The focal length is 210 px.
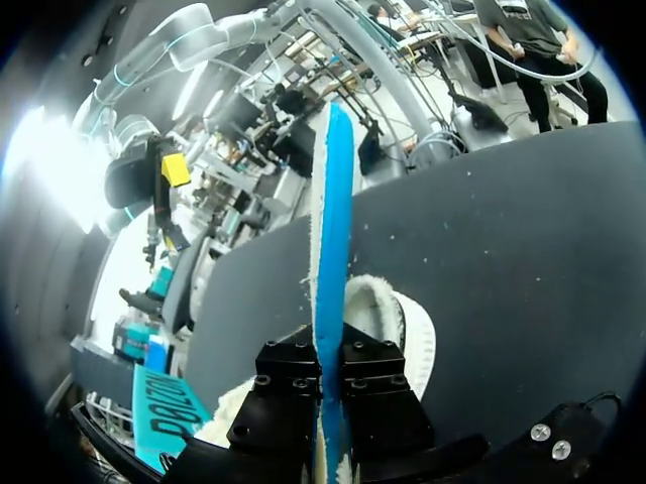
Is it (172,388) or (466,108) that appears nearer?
(172,388)

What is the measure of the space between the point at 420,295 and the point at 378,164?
964 mm

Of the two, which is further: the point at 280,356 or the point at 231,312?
the point at 231,312

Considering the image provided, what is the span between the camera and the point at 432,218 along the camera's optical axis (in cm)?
18.0

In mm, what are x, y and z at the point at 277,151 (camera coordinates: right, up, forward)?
(-537, 993, 2002)

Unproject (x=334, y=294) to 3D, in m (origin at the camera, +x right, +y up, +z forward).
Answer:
(0.002, -0.018, 0.080)

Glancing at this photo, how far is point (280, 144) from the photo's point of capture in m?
1.926

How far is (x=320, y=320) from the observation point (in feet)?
0.262

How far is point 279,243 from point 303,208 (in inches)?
65.41

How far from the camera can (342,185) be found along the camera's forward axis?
0.239 ft

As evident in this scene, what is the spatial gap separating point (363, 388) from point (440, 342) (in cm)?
9.2

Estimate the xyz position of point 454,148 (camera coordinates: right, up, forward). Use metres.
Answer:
(0.540, 0.428, 0.732)

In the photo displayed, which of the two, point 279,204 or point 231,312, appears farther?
point 279,204

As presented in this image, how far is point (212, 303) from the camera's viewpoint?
0.470 m

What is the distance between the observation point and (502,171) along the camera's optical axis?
143 millimetres

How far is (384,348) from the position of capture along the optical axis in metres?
0.081

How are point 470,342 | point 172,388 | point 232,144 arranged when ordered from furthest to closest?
1. point 232,144
2. point 172,388
3. point 470,342

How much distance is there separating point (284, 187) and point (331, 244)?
1.992 meters

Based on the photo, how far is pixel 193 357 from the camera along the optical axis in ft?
1.387

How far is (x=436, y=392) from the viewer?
108 mm

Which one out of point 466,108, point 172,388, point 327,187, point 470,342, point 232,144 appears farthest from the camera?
point 232,144

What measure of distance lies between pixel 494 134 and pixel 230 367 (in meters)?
1.117

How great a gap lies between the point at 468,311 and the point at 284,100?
4.240 m
